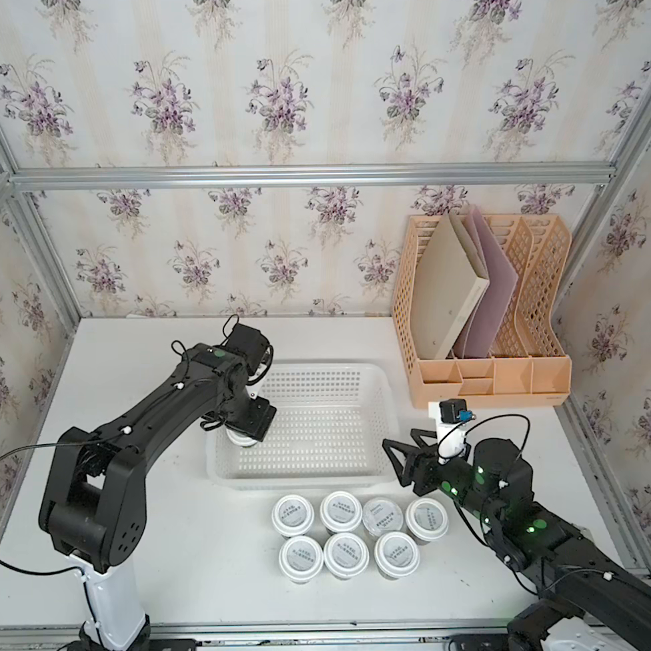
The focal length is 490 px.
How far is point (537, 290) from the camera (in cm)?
114.7
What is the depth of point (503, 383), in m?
1.064
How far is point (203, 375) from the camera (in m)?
0.623
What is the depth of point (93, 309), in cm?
124.7
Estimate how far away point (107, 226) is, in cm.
107.5
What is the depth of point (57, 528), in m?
0.500
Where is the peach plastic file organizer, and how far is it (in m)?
(474, 297), 0.901 m
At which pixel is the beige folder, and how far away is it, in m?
(447, 271), 1.013 m
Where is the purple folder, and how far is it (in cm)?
(476, 341), 106.5 cm
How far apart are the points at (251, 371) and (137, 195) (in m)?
0.528
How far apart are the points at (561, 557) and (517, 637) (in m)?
0.187
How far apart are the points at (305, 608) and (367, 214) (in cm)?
80.0
